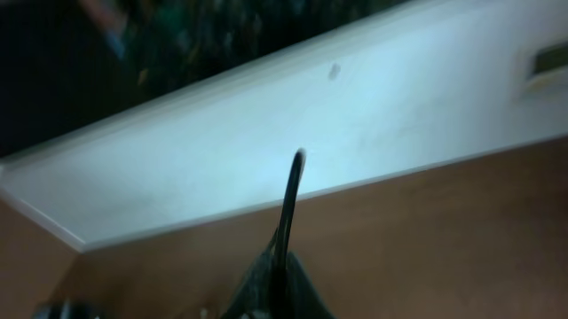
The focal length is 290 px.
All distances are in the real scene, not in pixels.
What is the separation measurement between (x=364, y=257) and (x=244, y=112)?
427mm

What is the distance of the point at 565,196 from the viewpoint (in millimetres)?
575

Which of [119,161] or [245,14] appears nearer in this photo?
[245,14]

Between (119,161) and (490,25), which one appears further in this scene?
(119,161)

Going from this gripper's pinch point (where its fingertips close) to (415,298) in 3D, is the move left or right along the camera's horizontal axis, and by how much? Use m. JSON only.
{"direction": "right", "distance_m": 0.252}

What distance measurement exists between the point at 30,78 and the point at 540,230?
1.171 meters

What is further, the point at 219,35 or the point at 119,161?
the point at 119,161

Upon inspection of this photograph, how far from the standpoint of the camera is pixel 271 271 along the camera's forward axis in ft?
0.246

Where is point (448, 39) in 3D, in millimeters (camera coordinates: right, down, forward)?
(329, -235, 562)

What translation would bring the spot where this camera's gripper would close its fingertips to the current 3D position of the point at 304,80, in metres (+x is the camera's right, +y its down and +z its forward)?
(0.051, -0.205, 0.530)

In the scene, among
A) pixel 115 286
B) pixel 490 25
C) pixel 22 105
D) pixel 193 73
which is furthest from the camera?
pixel 115 286

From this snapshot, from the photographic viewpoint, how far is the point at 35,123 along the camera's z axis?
2.537 ft

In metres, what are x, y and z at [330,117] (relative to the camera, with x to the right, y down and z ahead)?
(0.115, -0.097, 0.678)

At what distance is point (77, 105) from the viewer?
73.6 cm

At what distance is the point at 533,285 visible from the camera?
1.587 ft

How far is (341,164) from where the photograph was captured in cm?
76.0

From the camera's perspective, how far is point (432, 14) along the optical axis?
538 mm

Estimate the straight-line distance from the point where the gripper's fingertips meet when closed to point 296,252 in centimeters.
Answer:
65.2

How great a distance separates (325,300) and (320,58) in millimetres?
502

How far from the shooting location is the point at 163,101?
2.256 ft

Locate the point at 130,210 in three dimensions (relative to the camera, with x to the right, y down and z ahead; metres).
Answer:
(-0.477, 0.164, 0.903)

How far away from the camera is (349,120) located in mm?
681

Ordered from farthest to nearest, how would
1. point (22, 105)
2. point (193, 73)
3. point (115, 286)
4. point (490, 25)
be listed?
point (115, 286) > point (22, 105) > point (193, 73) > point (490, 25)

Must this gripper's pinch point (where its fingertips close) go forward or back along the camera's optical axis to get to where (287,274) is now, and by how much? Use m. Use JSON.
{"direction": "back", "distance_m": 0.020}

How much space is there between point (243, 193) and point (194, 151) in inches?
7.40

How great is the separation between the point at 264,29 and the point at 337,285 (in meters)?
0.568

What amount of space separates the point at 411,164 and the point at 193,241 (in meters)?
0.669
